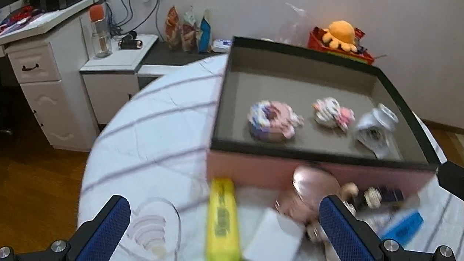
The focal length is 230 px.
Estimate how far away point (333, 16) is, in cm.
104.0
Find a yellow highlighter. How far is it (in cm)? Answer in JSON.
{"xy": [223, 244], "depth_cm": 16.5}
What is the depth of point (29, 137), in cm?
114.0
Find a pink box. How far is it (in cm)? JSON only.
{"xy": [261, 70], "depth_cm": 38.2}
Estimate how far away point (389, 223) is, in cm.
19.1
